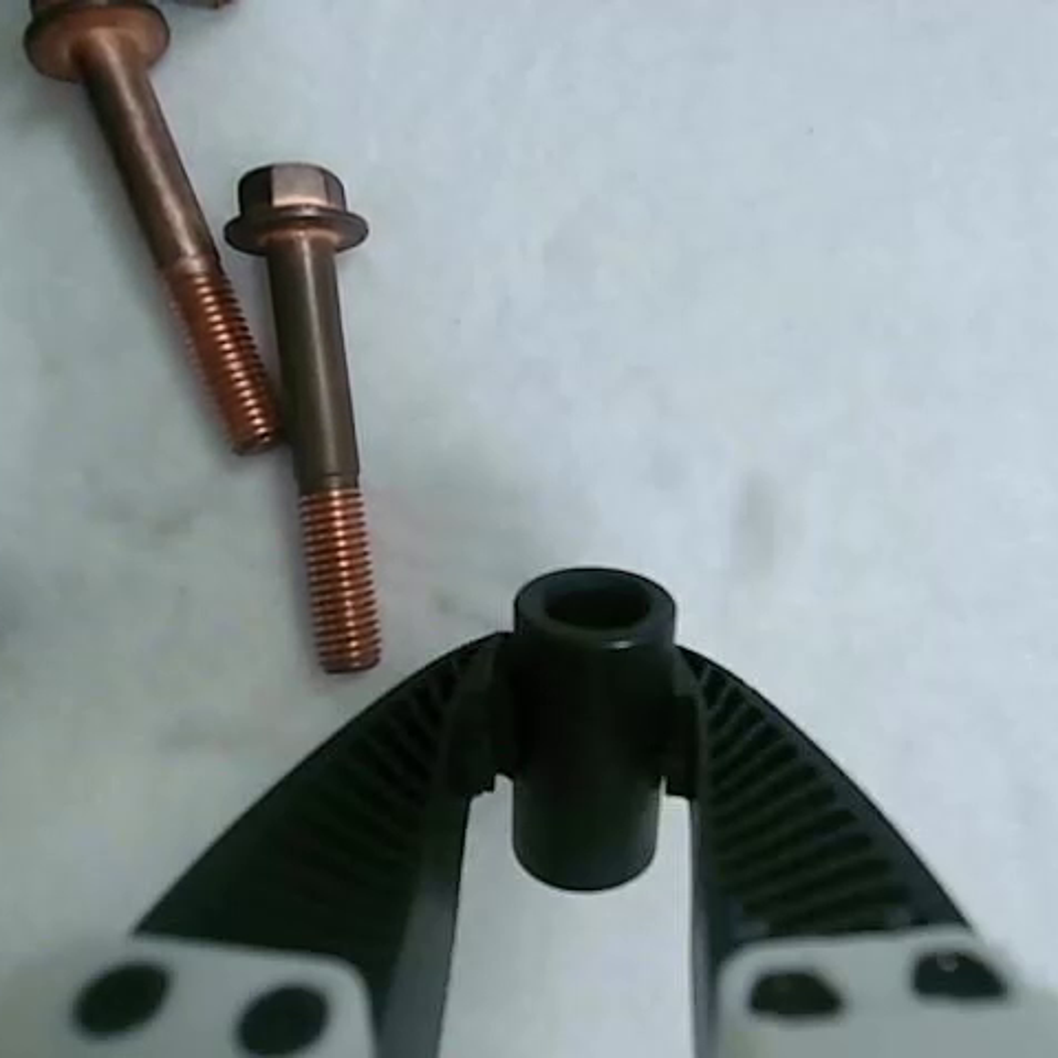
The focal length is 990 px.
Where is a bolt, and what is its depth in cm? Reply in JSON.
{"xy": [296, 221], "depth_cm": 14.6}
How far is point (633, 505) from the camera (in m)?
0.16
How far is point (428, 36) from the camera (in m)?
0.16
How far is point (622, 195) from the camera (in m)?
0.16
